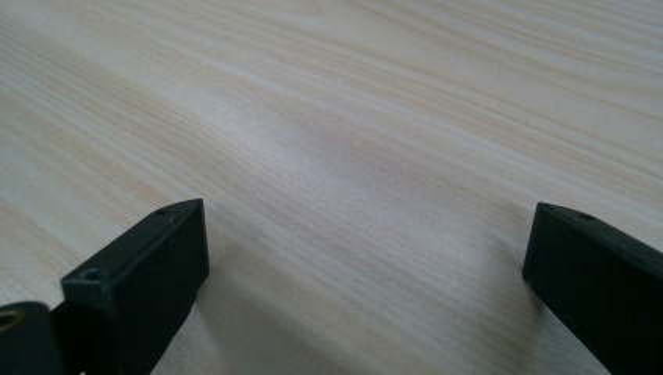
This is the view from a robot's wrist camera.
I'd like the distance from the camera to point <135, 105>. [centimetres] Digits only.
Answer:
12.9
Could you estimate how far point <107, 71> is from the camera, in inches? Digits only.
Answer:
5.4
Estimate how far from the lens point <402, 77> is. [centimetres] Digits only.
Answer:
13.4
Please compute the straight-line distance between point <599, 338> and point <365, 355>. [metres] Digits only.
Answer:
0.052
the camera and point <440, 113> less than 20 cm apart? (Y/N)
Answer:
Y
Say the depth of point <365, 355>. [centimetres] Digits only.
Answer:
9.1
